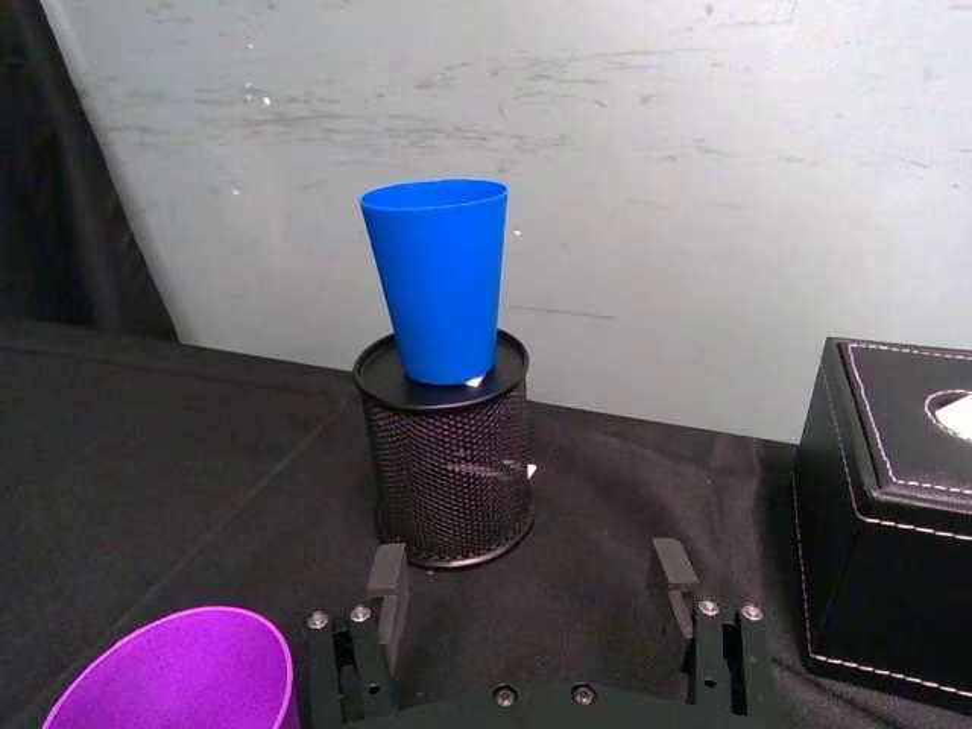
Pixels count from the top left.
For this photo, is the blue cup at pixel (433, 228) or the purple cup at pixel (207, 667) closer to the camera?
the purple cup
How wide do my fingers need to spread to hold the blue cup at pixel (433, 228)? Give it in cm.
My estimate is 4.9 cm.
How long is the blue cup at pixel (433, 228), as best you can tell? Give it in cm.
Somewhere around 9.5 cm.
